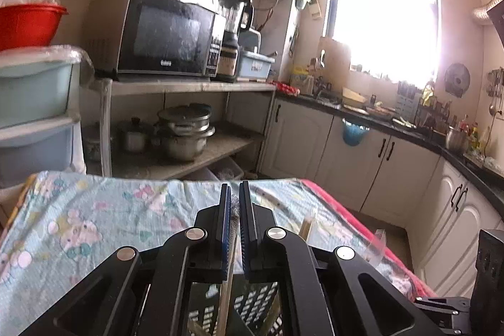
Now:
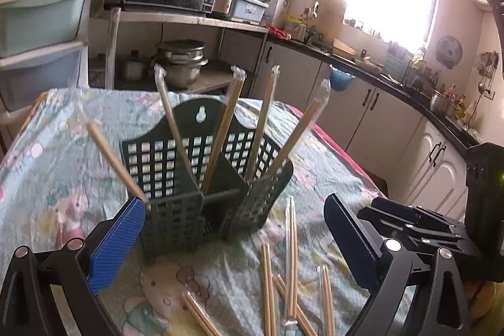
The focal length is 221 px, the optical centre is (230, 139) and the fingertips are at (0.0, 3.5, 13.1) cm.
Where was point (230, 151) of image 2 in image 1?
[240, 303]
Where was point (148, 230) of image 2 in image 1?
out of view
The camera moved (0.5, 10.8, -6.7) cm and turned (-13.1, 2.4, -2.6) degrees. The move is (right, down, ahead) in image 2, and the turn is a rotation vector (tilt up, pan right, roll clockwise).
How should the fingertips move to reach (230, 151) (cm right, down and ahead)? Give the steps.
Match in image 1: (240, 303)
Lens distortion: too large to triangulate
Depth ≈ 28.2 cm
Right of the camera = (x - centre x) · depth / focal length = (230 - 230) · 28.2 / 221 = 0.0 cm
Down from the camera = (y - centre y) · depth / focal length = (151 - 139) · 28.2 / 221 = 1.5 cm
Offset = (right, down, depth) - fingertips = (0.0, 1.5, 28.2) - (0.0, 3.5, 13.1) = (0.0, -2.0, 15.1) cm
Would the fingertips close on that exact spot? no
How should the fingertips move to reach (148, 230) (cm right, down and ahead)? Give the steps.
Match in image 1: out of view, so can't triangulate
Depth ≈ 18.5 cm
Right of the camera ≈ -7.8 cm
Down from the camera ≈ 8.6 cm
Offset = (right, down, depth) - fingertips = (-7.8, 8.6, 18.5) - (0.0, 3.5, 13.1) = (-7.8, 5.1, 5.4) cm
Would the fingertips close on that exact spot? no
